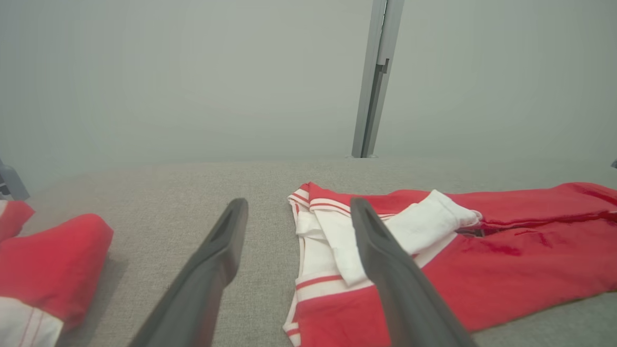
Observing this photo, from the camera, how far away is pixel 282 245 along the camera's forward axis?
23.7cm

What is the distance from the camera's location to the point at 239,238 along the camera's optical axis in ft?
0.283

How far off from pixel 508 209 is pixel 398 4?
1.742 feet

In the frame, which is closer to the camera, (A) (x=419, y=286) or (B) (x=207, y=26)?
(A) (x=419, y=286)

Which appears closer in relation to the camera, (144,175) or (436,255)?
(436,255)

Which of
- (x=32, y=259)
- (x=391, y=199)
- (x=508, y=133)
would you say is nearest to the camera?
(x=32, y=259)

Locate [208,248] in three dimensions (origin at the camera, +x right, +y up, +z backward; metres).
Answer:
(-0.030, -0.022, -0.075)

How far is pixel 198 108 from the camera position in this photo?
62.3 cm

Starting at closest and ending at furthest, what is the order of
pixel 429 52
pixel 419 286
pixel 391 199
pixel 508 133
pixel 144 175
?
1. pixel 419 286
2. pixel 391 199
3. pixel 144 175
4. pixel 429 52
5. pixel 508 133

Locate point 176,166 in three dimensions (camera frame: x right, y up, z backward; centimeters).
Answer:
(-19.9, 1.0, -38.6)

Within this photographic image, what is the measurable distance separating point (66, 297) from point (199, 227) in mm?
120

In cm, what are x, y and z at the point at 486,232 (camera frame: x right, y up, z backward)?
(16.8, -5.6, -24.1)

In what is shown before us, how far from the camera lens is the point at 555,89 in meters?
0.699

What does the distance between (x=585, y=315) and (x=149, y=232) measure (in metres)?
0.384

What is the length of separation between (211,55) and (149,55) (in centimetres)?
13.2

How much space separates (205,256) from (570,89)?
1016mm

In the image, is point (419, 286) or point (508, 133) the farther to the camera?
point (508, 133)

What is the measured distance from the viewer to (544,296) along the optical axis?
186 millimetres

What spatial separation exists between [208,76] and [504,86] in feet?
2.474

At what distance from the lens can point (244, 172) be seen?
14.69 inches

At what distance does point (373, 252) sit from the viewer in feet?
0.259

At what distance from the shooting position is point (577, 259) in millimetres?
210

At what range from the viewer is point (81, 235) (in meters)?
0.168
